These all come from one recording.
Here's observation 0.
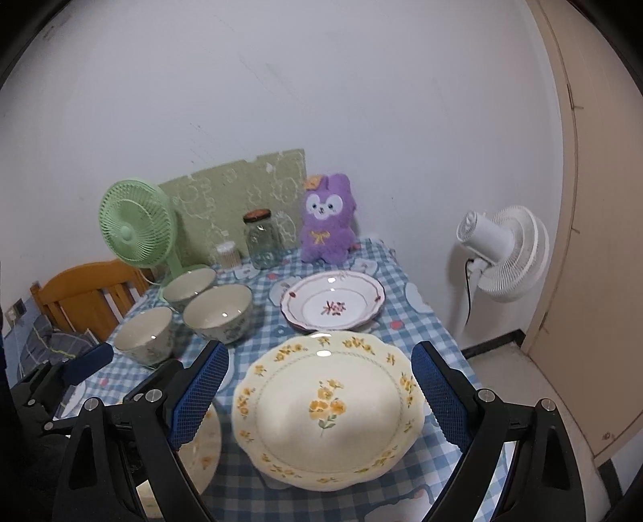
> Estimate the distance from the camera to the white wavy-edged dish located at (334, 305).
approximately 0.439 meters
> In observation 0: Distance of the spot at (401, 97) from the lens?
approximately 0.517 meters
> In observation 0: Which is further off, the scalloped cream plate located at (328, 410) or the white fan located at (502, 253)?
the white fan
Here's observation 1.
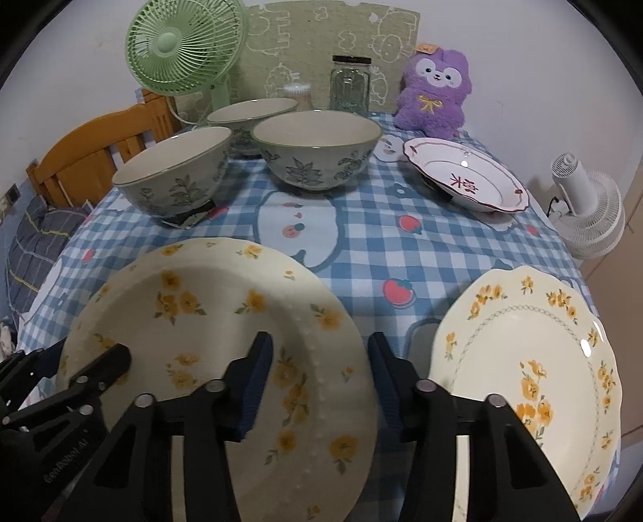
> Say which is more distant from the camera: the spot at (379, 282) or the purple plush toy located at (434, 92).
the purple plush toy located at (434, 92)
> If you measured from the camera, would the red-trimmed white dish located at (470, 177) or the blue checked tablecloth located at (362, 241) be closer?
the blue checked tablecloth
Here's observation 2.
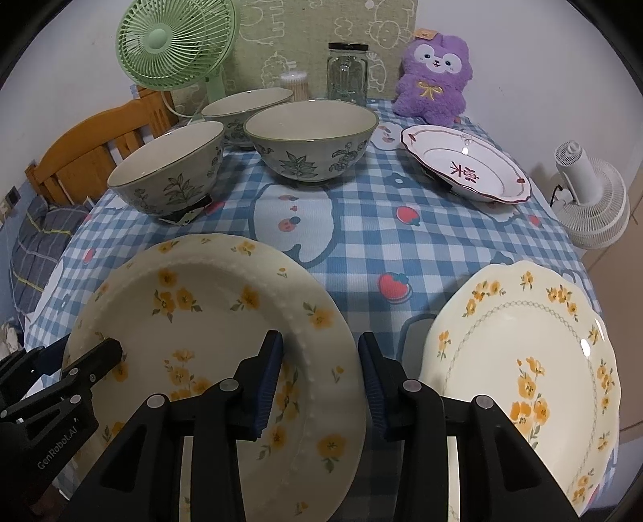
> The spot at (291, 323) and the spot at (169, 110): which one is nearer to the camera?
the spot at (291, 323)
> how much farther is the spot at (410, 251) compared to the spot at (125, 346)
approximately 0.057 meters
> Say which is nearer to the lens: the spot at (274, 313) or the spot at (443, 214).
the spot at (274, 313)
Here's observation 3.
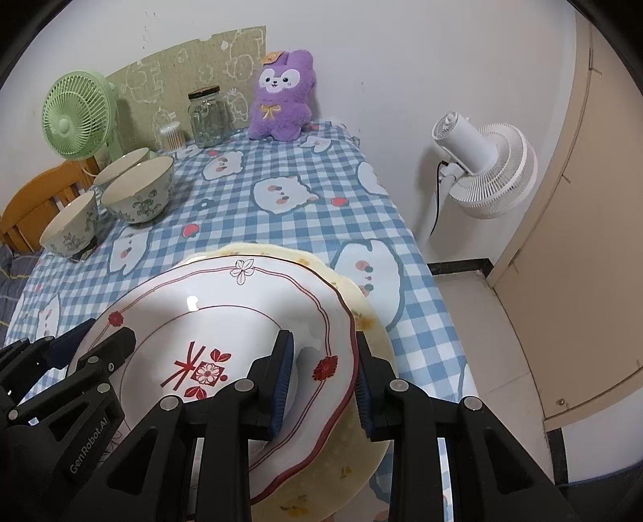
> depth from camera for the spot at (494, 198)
approximately 0.430 meters
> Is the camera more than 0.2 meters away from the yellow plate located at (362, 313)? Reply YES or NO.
NO
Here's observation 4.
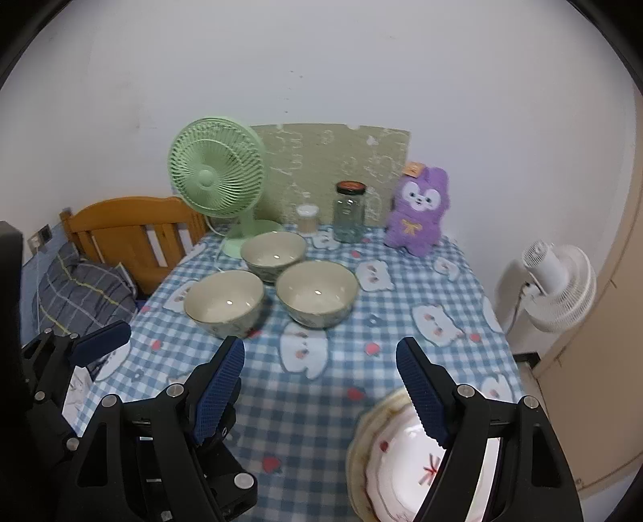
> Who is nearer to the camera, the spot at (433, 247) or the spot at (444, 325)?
the spot at (444, 325)
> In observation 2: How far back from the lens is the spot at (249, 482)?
approximately 0.086 meters
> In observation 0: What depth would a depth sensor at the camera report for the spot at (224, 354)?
approximately 0.108 meters
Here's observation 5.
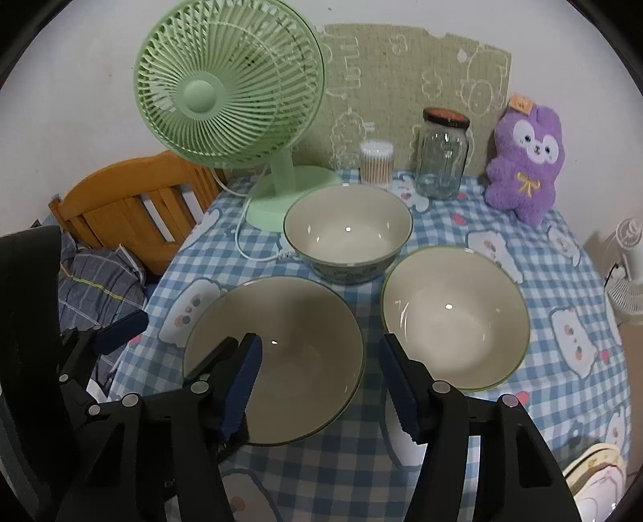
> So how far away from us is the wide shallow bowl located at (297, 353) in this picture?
approximately 0.192 meters
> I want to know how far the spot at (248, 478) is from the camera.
approximately 0.150 meters
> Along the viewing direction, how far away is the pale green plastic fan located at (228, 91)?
approximately 0.159 meters
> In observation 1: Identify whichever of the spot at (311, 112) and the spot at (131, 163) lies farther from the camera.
the spot at (311, 112)
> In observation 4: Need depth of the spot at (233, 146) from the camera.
approximately 0.366 meters
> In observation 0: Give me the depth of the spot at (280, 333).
approximately 0.403 meters
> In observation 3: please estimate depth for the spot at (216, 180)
approximately 0.362 meters
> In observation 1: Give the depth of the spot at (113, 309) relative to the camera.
approximately 0.127 meters
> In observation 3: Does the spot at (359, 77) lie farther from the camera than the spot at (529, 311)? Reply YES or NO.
NO
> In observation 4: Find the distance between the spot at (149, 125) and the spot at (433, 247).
approximately 0.906 meters
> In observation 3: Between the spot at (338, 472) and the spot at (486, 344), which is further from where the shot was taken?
the spot at (486, 344)
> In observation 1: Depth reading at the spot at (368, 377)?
approximately 0.103 meters
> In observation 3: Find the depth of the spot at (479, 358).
approximately 0.882 meters
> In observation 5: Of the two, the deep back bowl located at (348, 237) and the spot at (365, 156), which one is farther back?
the spot at (365, 156)
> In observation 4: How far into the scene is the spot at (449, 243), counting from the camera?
approximately 0.614 meters
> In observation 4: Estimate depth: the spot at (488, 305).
approximately 0.419 meters
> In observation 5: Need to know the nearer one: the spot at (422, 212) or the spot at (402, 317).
the spot at (402, 317)
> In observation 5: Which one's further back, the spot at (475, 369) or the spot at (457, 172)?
the spot at (457, 172)
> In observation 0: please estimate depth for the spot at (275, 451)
approximately 0.206 meters
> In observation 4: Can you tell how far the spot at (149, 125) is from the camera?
approximately 0.513 meters
